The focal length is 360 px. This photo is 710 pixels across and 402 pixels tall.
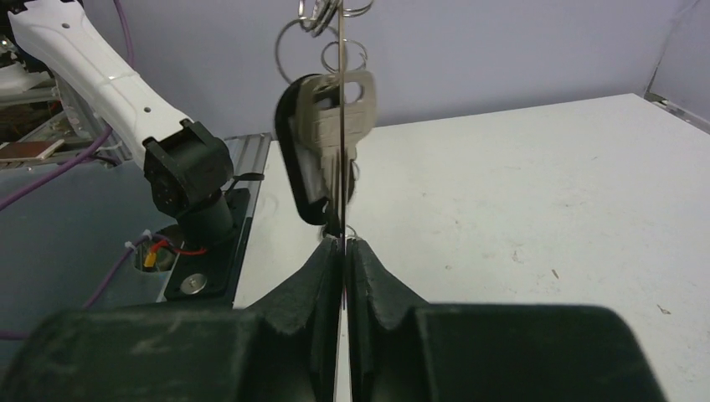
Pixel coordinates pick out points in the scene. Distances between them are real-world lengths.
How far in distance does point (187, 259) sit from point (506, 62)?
0.617m

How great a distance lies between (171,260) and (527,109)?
25.75 inches

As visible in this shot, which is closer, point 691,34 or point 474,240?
point 474,240

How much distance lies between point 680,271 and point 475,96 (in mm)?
434

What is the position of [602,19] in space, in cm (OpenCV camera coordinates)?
(43.2, -31.2, 62.0)

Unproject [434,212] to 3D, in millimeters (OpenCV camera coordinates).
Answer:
(108, 16, 480)

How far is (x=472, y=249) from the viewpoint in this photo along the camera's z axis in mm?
422

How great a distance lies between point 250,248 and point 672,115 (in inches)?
28.47

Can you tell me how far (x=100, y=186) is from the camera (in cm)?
62.7

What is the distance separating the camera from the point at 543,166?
0.537m

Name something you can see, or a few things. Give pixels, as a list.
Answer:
- silver key (343, 113)

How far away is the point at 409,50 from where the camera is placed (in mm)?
629

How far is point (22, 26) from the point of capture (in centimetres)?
36.4

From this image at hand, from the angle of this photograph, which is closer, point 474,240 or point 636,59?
point 474,240

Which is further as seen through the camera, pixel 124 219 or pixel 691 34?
pixel 691 34

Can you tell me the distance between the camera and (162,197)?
1.291 ft

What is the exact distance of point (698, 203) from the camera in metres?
0.441

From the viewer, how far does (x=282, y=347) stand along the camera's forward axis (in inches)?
1.78
